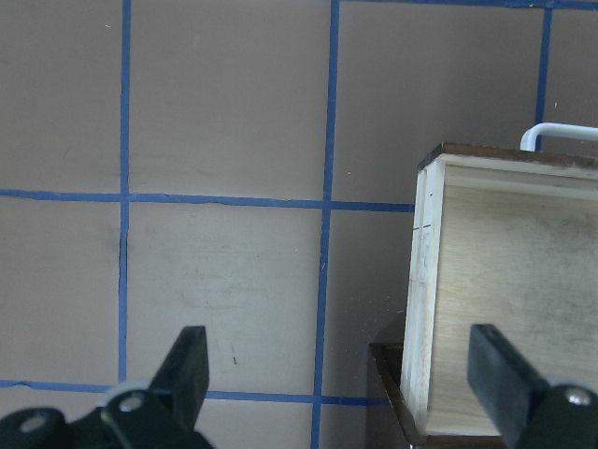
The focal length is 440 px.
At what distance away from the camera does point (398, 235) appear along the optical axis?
51.6 cm

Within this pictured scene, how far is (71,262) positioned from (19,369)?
15.0cm

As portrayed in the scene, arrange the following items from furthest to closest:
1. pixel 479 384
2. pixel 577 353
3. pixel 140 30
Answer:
1. pixel 140 30
2. pixel 577 353
3. pixel 479 384

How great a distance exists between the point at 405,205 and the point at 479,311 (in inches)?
6.19

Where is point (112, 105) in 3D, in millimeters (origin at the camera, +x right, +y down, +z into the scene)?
(-227, -138, 510)

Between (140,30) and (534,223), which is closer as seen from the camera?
(534,223)

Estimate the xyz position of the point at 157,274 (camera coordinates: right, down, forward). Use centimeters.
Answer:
(-17.9, 6.1, 52.3)

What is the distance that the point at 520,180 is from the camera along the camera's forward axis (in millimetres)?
392

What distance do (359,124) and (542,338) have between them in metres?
0.290

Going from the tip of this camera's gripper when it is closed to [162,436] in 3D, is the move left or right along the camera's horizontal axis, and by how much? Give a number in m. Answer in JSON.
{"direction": "left", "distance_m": 0.038}

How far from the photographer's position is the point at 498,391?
119mm

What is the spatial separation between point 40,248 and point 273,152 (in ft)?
0.993

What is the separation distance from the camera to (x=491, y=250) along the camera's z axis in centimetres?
40.7

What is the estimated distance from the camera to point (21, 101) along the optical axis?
51.0 cm

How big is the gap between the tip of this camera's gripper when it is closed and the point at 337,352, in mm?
387

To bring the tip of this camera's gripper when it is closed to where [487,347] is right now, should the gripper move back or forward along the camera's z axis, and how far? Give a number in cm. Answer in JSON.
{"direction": "back", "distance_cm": 3.2}

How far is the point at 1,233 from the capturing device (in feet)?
1.713

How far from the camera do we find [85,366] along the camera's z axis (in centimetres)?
53.3

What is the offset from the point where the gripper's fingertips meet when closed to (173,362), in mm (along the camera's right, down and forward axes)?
(-48, -1, -41)

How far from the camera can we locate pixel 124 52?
50.5cm

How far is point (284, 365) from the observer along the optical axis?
1.735 ft

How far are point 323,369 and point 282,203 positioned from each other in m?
0.207

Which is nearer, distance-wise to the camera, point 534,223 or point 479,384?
point 479,384

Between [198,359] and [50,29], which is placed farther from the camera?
[50,29]

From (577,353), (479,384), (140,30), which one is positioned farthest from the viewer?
(140,30)

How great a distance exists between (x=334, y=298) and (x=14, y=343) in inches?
15.54

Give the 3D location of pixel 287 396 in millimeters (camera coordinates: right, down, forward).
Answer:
(-23, 211, 532)
